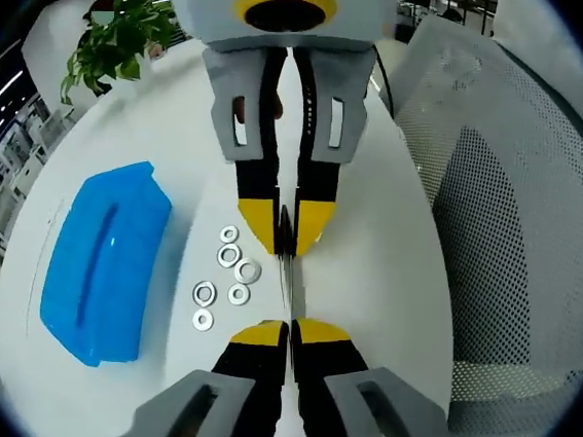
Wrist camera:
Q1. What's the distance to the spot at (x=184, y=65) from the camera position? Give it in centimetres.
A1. 52.6 cm

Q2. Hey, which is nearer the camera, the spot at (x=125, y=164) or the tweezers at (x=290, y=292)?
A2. the tweezers at (x=290, y=292)

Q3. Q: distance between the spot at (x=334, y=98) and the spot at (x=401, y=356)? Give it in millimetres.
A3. 158 mm

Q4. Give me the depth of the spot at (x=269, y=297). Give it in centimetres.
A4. 13.9 cm

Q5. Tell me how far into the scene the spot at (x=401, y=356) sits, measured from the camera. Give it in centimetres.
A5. 10.7 cm

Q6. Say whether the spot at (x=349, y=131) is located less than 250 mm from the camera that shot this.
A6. yes

